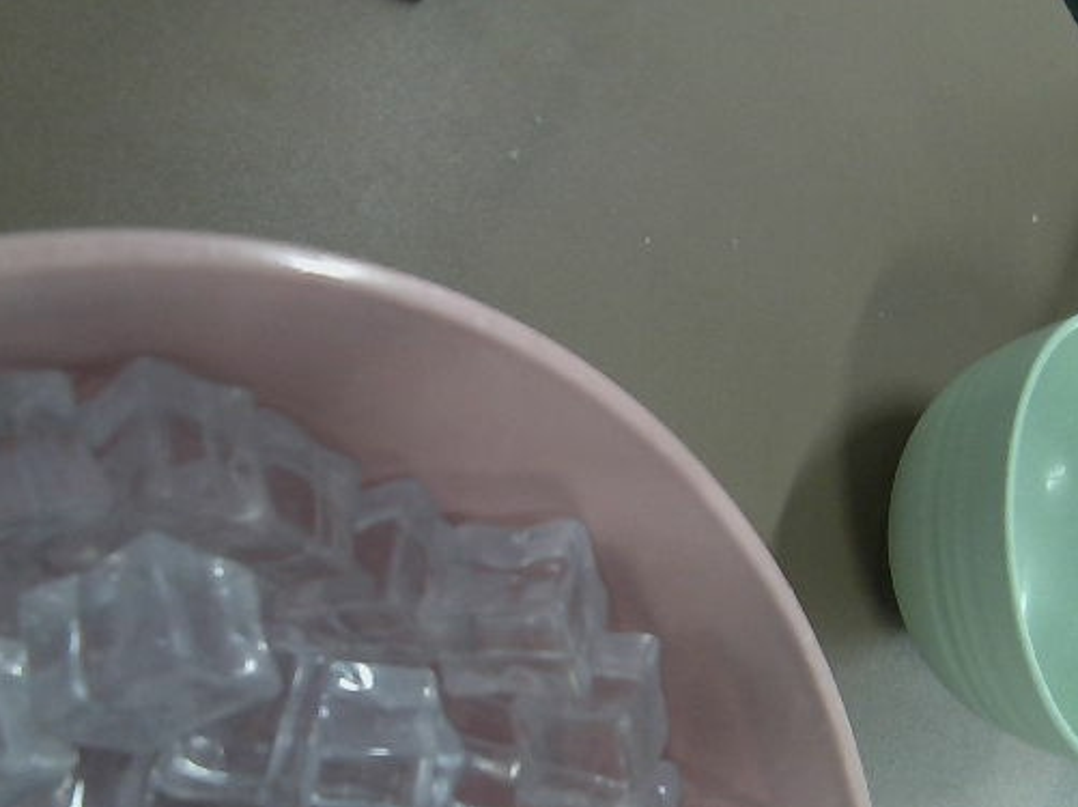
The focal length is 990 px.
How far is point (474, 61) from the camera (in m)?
0.24
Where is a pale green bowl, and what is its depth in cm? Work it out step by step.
Pixel: (984, 506)
Edge pixels: (1020, 338), (1020, 737)
Span in pixels = 737 - 338 = 399 px
Real span ≈ 11.1 cm
Depth = focal length * real span / span in pixels = 990 * 11.1 / 399 = 27.5 cm
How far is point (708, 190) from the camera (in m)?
0.28
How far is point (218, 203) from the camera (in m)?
0.20
